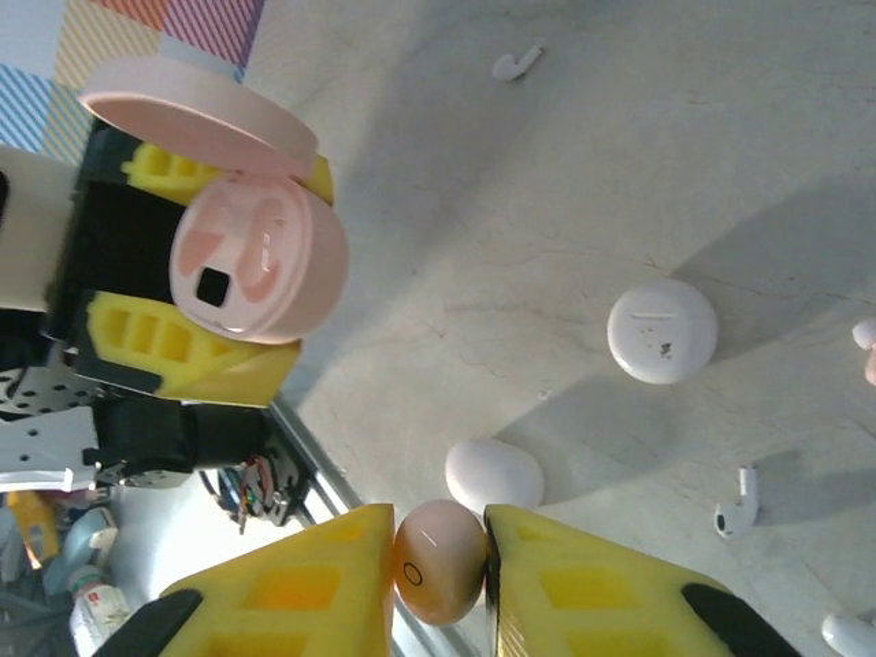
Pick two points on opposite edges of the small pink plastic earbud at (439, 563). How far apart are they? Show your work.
True size ≈ 2.0 cm
Opposite edges: (437, 626), (443, 499)
Size in pixels = √((443 - 437)² + (626 - 499)²) = 127 px
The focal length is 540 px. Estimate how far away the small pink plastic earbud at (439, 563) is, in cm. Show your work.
Depth = focal length · true size / size in pixels = 540 · 2.0 / 127 = 8.5 cm
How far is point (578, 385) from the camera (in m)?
0.294
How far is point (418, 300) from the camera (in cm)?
38.6
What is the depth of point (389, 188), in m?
0.416
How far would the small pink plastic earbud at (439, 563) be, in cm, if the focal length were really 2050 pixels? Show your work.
Depth = focal length · true size / size in pixels = 2050 · 2.0 / 127 = 32.3 cm
